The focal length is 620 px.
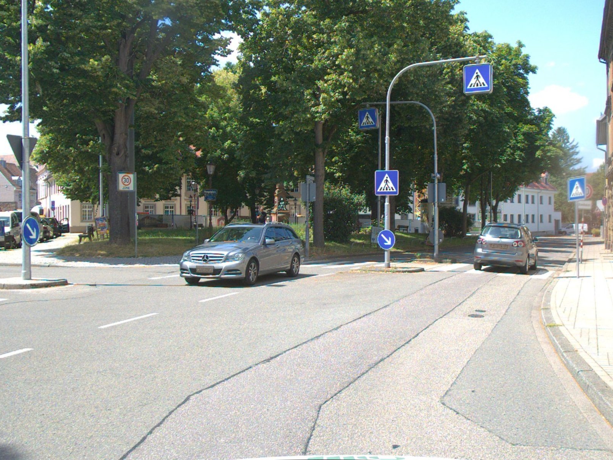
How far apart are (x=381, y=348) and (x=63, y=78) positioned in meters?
18.3

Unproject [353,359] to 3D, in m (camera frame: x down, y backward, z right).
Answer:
(1.39, -6.96, 0.53)

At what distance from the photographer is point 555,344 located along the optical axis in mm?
8031

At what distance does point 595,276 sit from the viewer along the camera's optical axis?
1820 cm

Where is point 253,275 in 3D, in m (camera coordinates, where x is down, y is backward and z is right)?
(1.03, -14.89, -1.28)

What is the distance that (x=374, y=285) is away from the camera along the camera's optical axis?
47.2 feet

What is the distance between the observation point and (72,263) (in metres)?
21.4

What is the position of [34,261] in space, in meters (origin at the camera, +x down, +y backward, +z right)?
(1.03, -21.58, -9.36)

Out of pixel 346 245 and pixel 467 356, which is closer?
pixel 467 356

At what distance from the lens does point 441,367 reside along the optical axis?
22.0 feet

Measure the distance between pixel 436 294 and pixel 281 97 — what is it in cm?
1745

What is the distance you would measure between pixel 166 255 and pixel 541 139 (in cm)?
3810

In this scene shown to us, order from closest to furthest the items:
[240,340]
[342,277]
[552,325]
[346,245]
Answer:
[240,340] → [552,325] → [342,277] → [346,245]

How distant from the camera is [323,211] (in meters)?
34.3

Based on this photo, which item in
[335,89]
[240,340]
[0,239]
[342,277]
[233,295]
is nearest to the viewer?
[240,340]

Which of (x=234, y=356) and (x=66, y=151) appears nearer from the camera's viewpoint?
(x=234, y=356)

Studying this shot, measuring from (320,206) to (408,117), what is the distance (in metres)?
9.65

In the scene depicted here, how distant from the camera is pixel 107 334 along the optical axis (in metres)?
8.16

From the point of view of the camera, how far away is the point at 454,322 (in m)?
9.64

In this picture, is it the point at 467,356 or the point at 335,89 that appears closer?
the point at 467,356

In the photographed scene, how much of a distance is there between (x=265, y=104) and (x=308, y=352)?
23.8 m

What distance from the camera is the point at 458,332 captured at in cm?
862

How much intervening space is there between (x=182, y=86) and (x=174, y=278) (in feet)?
50.6
